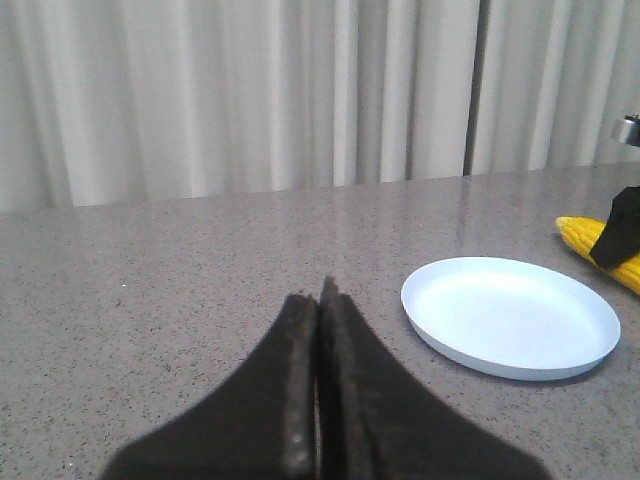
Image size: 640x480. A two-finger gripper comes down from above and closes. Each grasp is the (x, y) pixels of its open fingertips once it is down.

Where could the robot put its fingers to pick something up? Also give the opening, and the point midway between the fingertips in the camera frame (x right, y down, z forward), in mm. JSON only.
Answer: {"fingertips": [[536, 363], [568, 398]], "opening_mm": 40, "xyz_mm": [174, 122, 373]}

